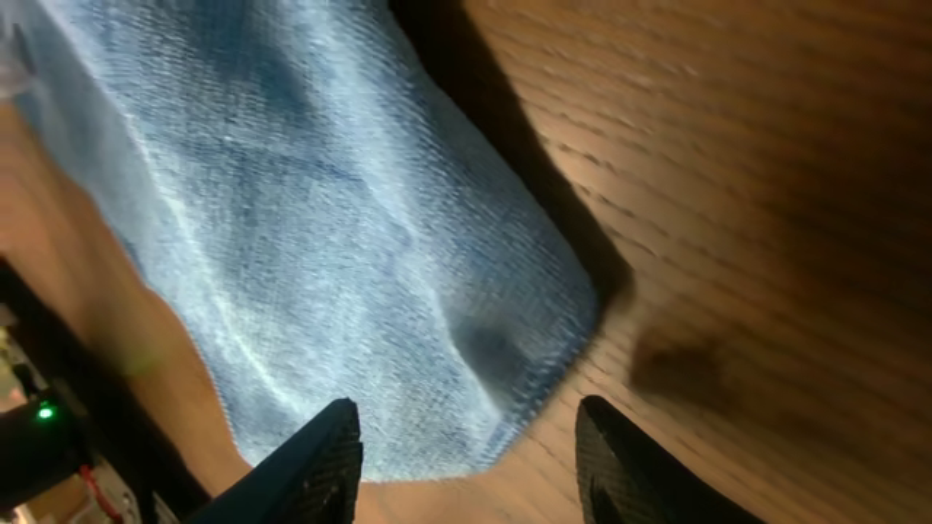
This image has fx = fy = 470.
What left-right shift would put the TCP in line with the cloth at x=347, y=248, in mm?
Left 31mm
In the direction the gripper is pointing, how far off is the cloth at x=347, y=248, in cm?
4.7cm
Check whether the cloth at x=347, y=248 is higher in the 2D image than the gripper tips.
Yes
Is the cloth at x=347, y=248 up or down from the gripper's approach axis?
Up
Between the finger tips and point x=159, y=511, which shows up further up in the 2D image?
The finger tips
